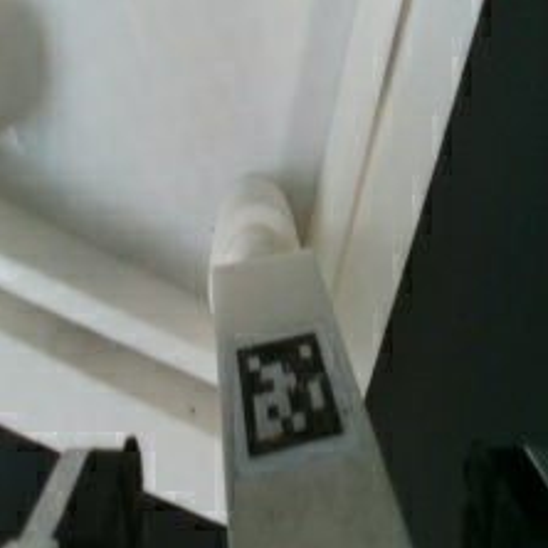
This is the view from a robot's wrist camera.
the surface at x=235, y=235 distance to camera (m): 0.130
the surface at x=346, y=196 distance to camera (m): 0.132
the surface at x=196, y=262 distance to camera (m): 0.158
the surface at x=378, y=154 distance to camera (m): 0.130
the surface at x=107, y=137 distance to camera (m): 0.145
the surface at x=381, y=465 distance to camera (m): 0.078
